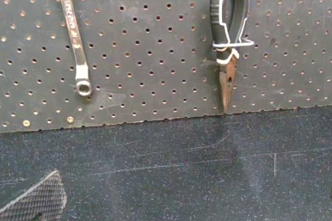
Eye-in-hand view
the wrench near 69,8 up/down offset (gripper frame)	1.3 centimeters up
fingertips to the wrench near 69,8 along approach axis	21.4 centimeters
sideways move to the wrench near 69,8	14.1 centimeters left
